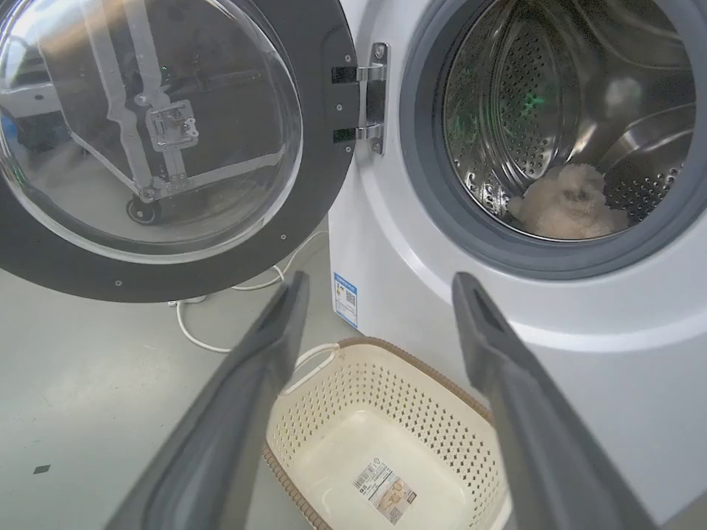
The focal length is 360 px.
How much distance lies between point x=319, y=445 and the door at x=320, y=89, point to point? Tell me briefly. The distance is about 20.4 inches.
How much distance lies between point x=591, y=28 and point x=59, y=214, point to point? Tell me briefly. The distance is about 30.4 inches.
How much distance lies between point x=486, y=118 and point x=506, y=154, point to point? Tell me briefly. The distance is about 3.3 inches.
How much distance lies between point x=88, y=71 and point x=51, y=230, point to point? Tell me briefly. The distance is about 6.0 inches.
Depth estimate for the door at x=320, y=89, please. Tell me briefly. Depth: 16.9 inches.
How far from the camera would you say point x=319, y=445 is? Tell me briefly. Depth: 22.6 inches.
Does the gap between the lens and point x=59, y=214 exceed 20 inches? no
